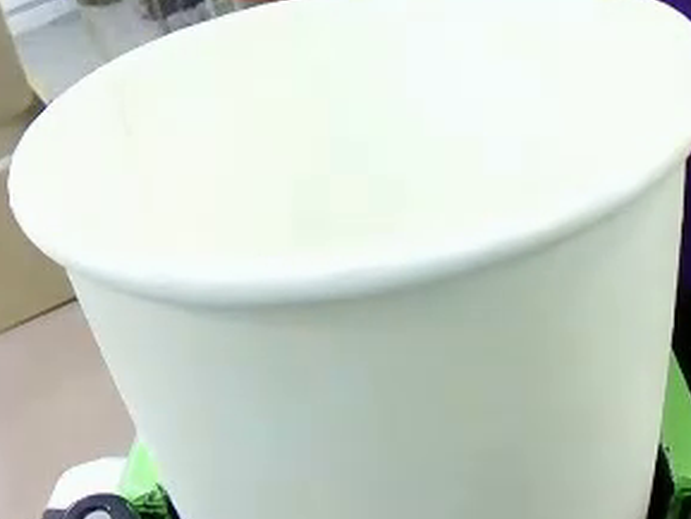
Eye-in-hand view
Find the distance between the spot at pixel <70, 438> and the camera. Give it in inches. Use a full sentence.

The spot at pixel <70, 438> sits 14.5 inches from the camera.

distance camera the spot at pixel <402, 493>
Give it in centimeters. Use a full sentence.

Measured from the camera, the spot at pixel <402, 493> is 7.9 centimeters away.

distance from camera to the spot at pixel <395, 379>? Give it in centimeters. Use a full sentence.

The spot at pixel <395, 379> sits 7.0 centimeters from the camera.

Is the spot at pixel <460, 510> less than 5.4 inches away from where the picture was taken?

yes

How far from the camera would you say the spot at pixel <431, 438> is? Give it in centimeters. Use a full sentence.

The range from the camera to the spot at pixel <431, 438> is 7.4 centimeters.

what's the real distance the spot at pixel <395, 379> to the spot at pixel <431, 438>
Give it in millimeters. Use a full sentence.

From the spot at pixel <395, 379> to the spot at pixel <431, 438> it is 8 millimeters.

